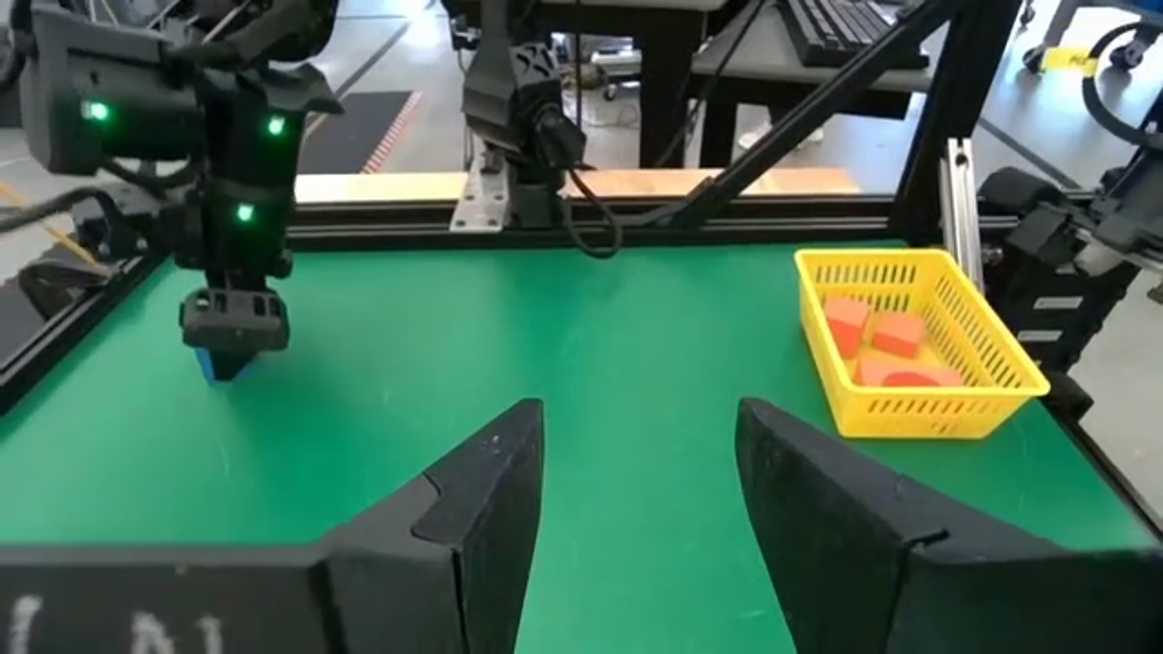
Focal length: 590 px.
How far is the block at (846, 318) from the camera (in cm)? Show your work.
Real size ≈ 4.3 cm
Opposite edges: (846, 298), (846, 356)
Size in the image = 356 - 298 = 58 px
Distance from the camera = focal length × real size / size in the image = 590 × 4.3 / 58 = 43.7 cm
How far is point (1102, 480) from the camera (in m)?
0.345
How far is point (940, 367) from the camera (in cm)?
39.6
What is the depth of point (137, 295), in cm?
51.4
